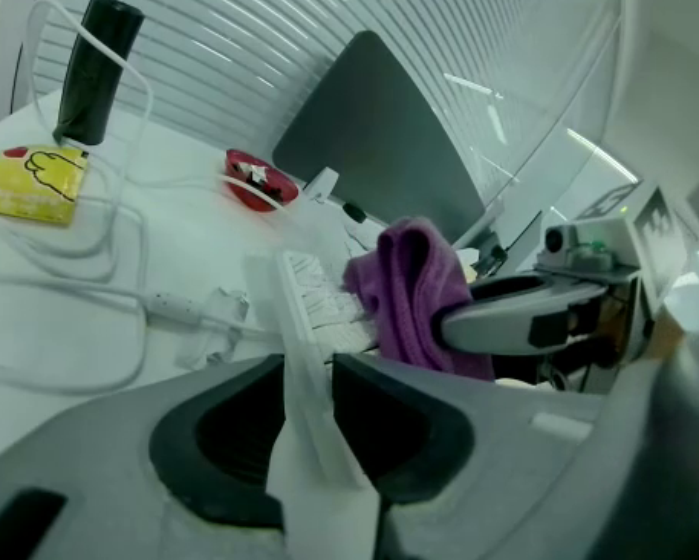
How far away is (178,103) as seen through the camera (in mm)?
196

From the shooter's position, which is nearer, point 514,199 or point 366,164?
point 366,164

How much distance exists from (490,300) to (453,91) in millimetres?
512

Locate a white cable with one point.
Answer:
[49, 317]

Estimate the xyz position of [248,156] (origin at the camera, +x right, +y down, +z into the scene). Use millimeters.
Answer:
(-122, -151, 240)

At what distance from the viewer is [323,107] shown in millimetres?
262

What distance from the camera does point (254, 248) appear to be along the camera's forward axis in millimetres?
187

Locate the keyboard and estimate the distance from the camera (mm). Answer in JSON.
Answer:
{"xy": [311, 294], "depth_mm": 133}

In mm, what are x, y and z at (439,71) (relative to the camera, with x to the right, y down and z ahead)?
(200, -399, 343)

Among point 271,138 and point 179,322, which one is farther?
point 271,138

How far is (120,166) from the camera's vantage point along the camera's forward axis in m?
0.117

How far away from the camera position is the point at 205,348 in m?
0.104

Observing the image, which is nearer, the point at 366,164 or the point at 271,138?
the point at 271,138

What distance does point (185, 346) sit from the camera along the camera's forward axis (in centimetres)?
9.9

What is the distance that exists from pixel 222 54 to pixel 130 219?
0.847 feet

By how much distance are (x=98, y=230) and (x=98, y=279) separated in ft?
0.118

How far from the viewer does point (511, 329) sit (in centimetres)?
11.9

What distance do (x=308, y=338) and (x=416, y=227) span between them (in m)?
0.082

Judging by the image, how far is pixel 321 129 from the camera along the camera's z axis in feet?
0.946
